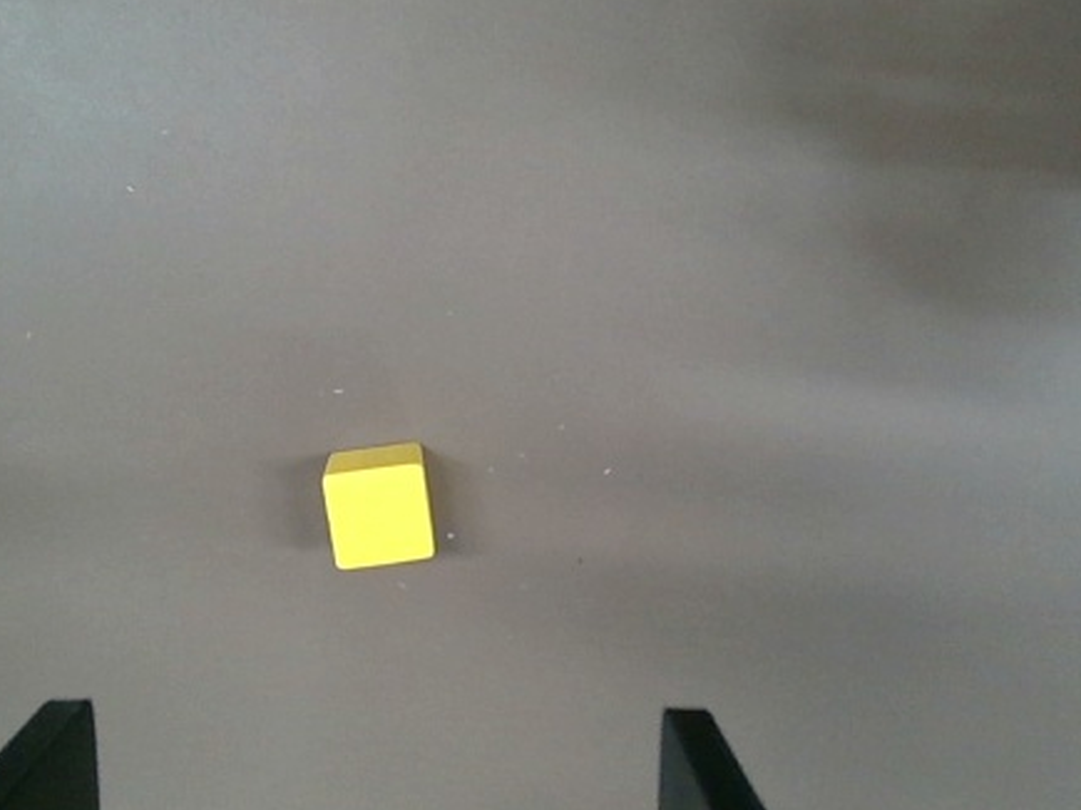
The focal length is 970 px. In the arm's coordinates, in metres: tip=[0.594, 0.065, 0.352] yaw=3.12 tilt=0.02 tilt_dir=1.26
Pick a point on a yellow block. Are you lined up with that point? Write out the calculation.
Yellow block: at (376, 488)
Spot straight below the gripper: (427, 405)
Error right in the picture ≈ -0.025 m
Error up in the picture ≈ -0.034 m
Picture right, in the arm's axes = (cos(yaw), sin(yaw)) = (cos(3.12), sin(3.12)) = (-1.000, 0.022)
Picture up, in the arm's axes = (-sin(yaw), cos(yaw)) = (-0.022, -1.000)
Move = error right · picture right + error up · picture up = -0.025 · (-1.000, 0.022) + (-0.034) · (-0.022, -1.000) = (0.026, 0.033) m
Goal = tip + move = (0.594, 0.065) + (0.026, 0.033) = (0.620, 0.098) m
Length of the move = √(0.026² + 0.033²) = 0.042 m
Lined up (within 0.02 m)? 0.042 ≥ 0.02, so no
